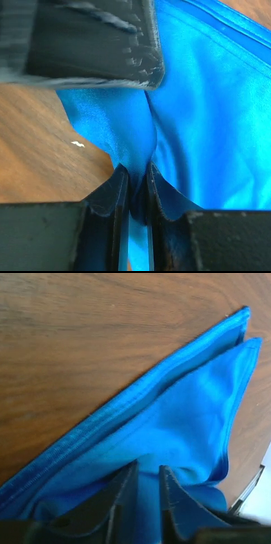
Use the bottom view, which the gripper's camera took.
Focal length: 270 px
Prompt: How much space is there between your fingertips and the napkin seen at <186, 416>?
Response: Approximately 44 millimetres

